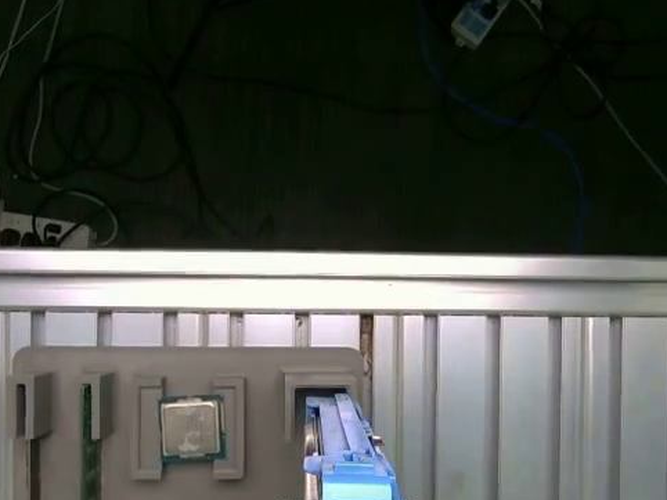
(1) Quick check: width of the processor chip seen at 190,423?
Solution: Approx. 3.4 centimetres
